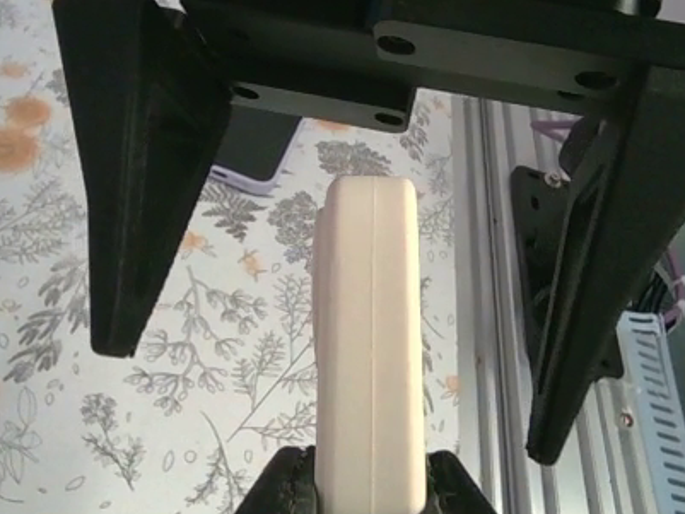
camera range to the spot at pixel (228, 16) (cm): 16.6
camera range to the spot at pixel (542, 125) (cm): 69.5
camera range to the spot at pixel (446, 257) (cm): 54.7
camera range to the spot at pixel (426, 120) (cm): 65.0
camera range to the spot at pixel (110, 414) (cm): 38.8
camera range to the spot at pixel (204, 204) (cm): 50.1
